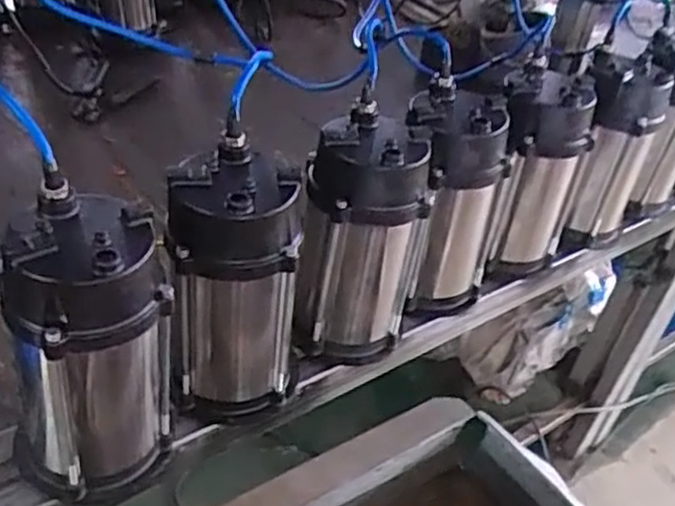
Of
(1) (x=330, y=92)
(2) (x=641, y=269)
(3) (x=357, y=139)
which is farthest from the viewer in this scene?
(2) (x=641, y=269)

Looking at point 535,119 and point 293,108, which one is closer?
point 535,119

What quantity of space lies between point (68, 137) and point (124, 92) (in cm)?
18.0

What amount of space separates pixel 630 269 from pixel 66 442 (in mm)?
1101

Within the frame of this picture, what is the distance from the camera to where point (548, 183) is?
93.5 centimetres

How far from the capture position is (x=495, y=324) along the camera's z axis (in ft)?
5.658

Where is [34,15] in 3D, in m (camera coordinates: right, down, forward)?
(-0.504, -0.395, 1.254)

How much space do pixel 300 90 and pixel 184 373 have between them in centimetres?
47.0

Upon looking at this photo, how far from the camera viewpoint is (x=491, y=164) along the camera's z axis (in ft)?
2.666

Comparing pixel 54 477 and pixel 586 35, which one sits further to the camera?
pixel 586 35

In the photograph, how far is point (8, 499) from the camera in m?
0.664

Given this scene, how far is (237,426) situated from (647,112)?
2.047ft

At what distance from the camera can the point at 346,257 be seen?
769 mm

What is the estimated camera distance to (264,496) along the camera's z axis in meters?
0.694

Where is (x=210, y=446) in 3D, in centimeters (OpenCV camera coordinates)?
(-12.9, 19.7, 77.0)

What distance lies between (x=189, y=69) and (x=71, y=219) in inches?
28.27

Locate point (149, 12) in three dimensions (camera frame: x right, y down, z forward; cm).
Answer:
(-32.0, -40.9, 128.6)

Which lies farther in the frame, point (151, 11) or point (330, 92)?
point (151, 11)

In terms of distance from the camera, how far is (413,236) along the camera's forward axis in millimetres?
778

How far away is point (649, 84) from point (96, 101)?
79.7 cm

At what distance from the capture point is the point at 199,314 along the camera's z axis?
2.250 feet

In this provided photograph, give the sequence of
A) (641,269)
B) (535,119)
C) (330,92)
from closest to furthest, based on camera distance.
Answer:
(535,119), (330,92), (641,269)

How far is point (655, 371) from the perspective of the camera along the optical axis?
1950 mm
